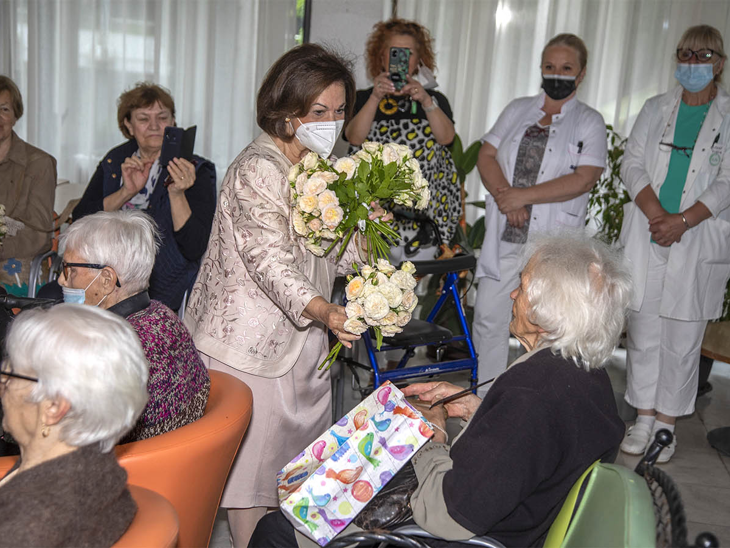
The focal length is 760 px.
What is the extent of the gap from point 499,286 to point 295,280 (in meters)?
2.15

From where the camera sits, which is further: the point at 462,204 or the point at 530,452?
the point at 462,204

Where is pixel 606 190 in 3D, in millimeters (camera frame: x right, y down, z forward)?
(1861, -641, 5861)

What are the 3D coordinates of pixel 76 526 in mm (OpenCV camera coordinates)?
(-464, 407, 1227)

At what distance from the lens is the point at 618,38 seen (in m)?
5.92

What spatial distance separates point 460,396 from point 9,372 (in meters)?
1.11

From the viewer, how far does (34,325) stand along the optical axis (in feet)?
4.39

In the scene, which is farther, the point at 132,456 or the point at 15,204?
the point at 15,204

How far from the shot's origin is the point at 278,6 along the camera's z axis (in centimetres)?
562

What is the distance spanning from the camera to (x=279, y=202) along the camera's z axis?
216 centimetres

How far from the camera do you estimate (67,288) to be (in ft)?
6.76

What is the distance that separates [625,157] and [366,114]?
1311 mm

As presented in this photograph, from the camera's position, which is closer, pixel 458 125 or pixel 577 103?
pixel 577 103

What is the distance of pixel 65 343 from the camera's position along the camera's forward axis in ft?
4.31

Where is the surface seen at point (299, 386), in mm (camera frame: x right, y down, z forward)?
(-199, 342, 2319)

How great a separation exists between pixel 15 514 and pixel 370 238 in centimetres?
114

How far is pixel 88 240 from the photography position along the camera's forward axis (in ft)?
6.69

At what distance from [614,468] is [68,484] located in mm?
949

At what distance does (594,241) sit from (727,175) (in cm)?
194

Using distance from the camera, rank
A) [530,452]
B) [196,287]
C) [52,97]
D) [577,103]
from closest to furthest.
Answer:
[530,452] → [196,287] → [577,103] → [52,97]

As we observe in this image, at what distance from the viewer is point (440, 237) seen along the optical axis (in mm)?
4050

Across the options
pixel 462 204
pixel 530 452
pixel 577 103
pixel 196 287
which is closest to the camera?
pixel 530 452

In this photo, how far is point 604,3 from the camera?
19.2ft
